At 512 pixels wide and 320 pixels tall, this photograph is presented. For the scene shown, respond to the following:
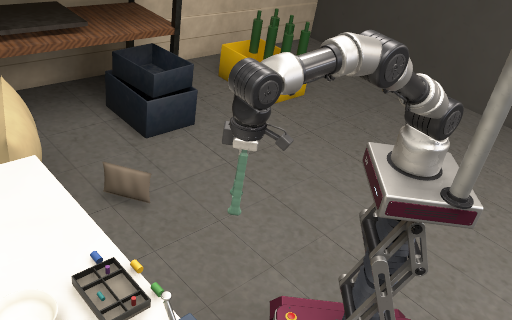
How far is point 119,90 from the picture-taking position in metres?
3.530

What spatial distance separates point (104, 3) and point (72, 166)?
1522mm

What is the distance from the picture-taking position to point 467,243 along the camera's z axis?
3.000 metres

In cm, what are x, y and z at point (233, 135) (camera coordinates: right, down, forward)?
(-4.2, -4.5, 88.2)

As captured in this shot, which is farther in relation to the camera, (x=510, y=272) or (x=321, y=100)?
(x=321, y=100)

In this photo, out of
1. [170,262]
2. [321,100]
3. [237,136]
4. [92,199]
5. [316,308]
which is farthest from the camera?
[321,100]

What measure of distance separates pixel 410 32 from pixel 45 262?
468.3 centimetres

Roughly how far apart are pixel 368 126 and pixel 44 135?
8.565 ft

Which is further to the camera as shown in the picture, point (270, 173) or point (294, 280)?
point (270, 173)

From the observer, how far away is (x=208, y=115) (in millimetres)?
3898

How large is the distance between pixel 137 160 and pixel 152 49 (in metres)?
1.039

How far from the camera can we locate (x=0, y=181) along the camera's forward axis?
1522mm

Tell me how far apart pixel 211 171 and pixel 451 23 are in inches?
120.39

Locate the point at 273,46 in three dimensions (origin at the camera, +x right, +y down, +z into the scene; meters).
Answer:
(0.154, -0.997, 4.174)

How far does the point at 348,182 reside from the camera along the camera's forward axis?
3378mm

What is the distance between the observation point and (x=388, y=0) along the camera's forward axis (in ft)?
16.872

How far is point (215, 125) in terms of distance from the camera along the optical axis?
12.388ft

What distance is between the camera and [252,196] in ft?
10.074

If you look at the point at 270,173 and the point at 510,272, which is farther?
the point at 270,173

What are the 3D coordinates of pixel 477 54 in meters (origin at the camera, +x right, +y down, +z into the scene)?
(2.160, -1.029, 4.633)

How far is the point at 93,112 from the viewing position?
3.658 meters

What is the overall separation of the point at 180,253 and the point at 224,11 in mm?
3068

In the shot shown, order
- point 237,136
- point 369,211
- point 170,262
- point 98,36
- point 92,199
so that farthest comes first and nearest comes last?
1. point 98,36
2. point 92,199
3. point 170,262
4. point 369,211
5. point 237,136
